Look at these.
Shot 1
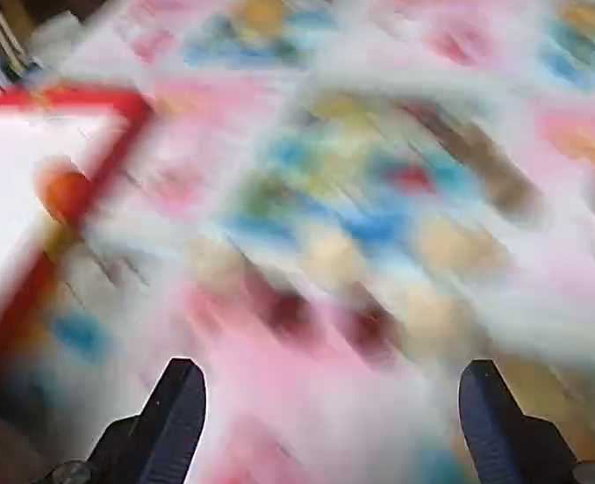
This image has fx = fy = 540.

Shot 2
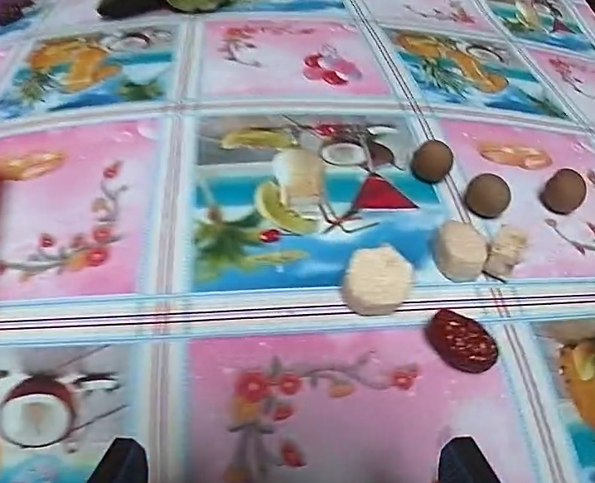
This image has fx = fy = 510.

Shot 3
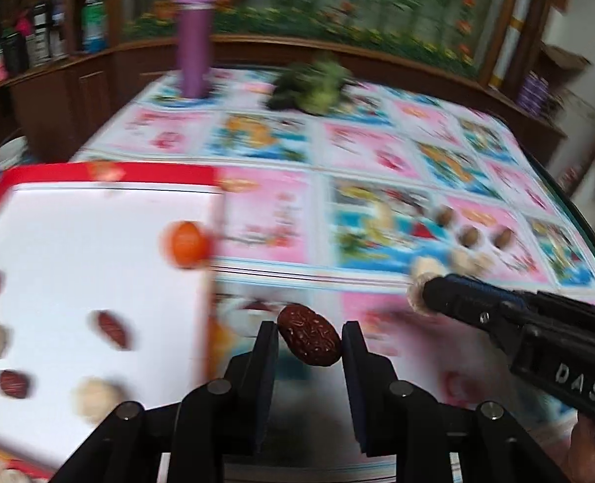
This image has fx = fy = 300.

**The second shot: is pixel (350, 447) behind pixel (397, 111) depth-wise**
No.

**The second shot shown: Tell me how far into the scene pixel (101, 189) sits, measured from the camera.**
23.7 cm.

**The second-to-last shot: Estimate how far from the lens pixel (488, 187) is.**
23.5 cm.

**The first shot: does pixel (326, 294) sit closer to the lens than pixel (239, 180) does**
Yes.

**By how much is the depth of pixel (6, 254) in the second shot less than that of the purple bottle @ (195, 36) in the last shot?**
16.9 cm.

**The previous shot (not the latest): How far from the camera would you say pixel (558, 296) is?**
21.4 cm.

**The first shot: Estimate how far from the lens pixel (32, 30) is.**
191.2 cm.

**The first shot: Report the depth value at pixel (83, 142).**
38.0 cm.

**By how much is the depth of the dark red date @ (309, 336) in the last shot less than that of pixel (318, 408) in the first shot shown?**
9.7 cm.

